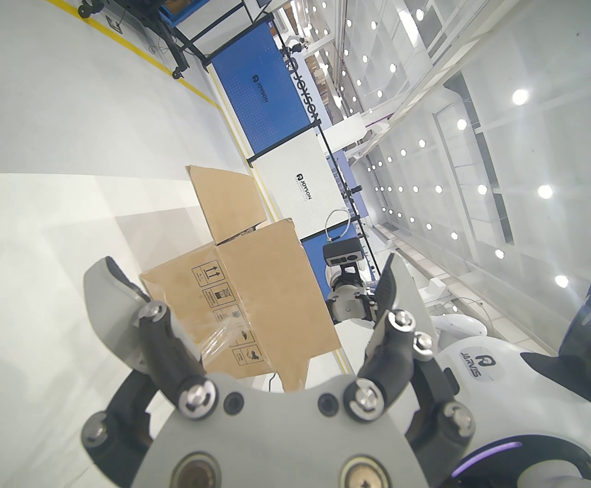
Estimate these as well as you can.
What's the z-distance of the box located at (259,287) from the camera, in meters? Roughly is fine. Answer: It's about 0.34 meters away.
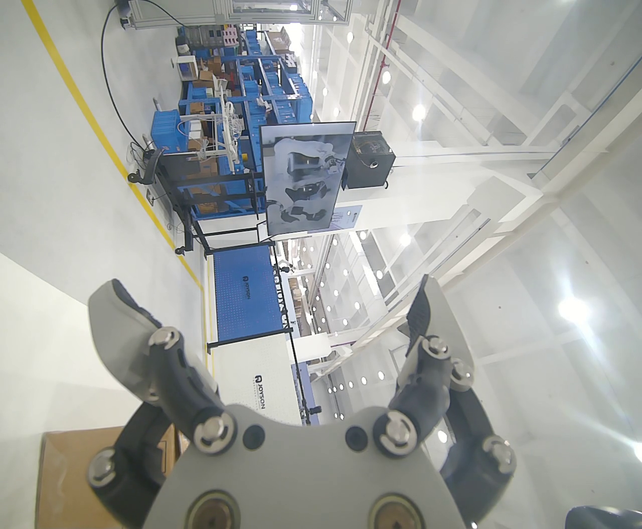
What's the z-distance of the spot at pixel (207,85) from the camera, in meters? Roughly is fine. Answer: It's about 3.95 meters away.
